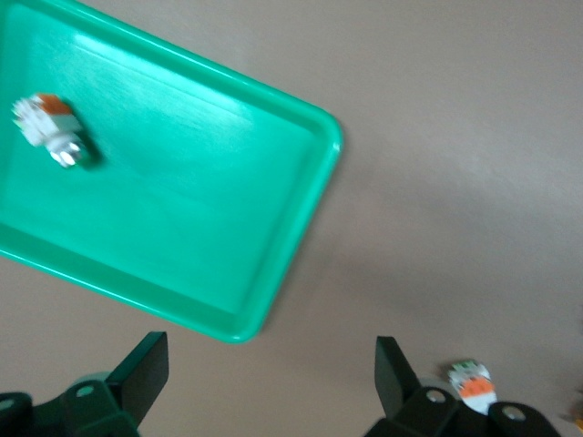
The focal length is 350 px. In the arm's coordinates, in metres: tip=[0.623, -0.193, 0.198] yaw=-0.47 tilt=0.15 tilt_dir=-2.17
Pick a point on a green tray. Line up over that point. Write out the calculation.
Green tray: pixel (183, 225)
Going straight down, the gripper lands at: (287, 243)
Gap right in the picture ≈ -0.106 m
Gap up in the picture ≈ 0.012 m
Picture right, in the arm's axes = (cos(yaw), sin(yaw)) = (cos(-0.47), sin(-0.47)) = (0.892, -0.453)
Picture up, in the arm's axes = (-sin(yaw), cos(yaw)) = (0.453, 0.892)
Move = gap right × picture right + gap up × picture up = -0.106 × (0.892, -0.453) + 0.012 × (0.453, 0.892) = (-0.089, 0.059) m
Target = tip + move = (0.623, -0.193) + (-0.089, 0.059) = (0.534, -0.134) m
Length of the move = √((-0.089)² + 0.059²) = 0.107 m
Lined up before moving (within 0.02 m)? 0.107 ≥ 0.02, so no
